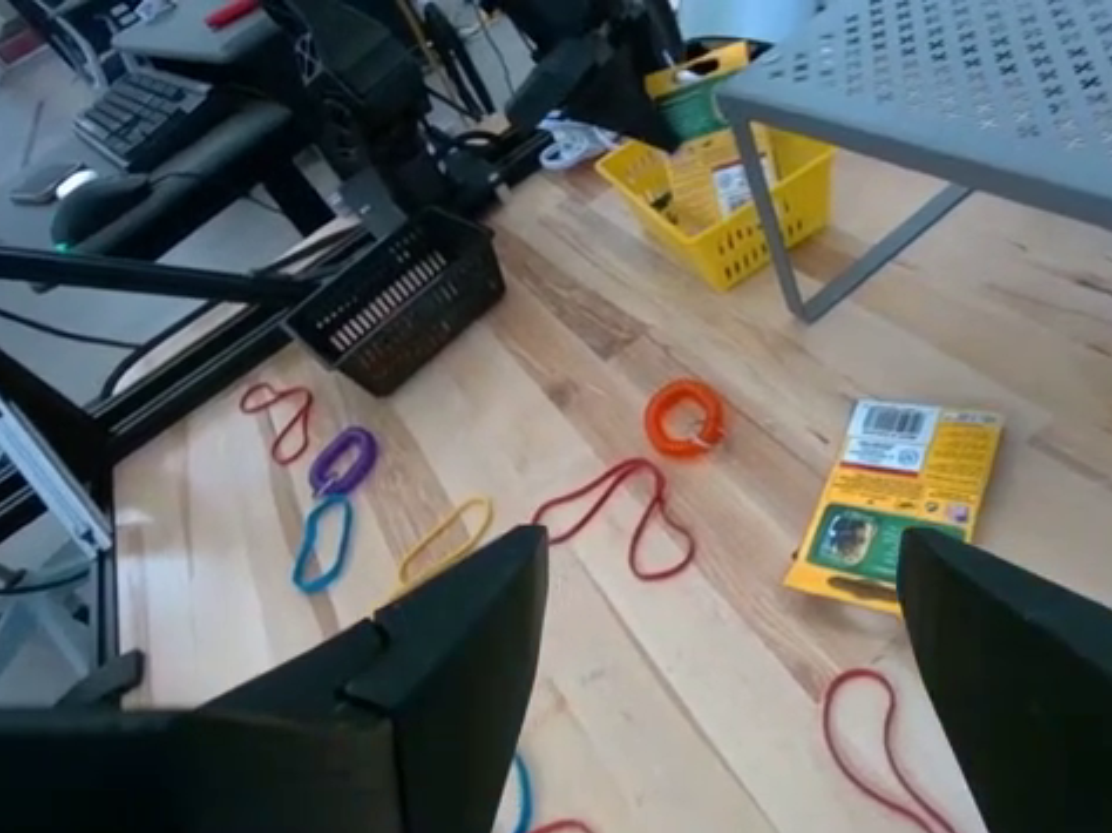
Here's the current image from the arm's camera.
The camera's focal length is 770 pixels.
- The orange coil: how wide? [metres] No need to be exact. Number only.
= 0.05
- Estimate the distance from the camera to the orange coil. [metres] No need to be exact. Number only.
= 0.45
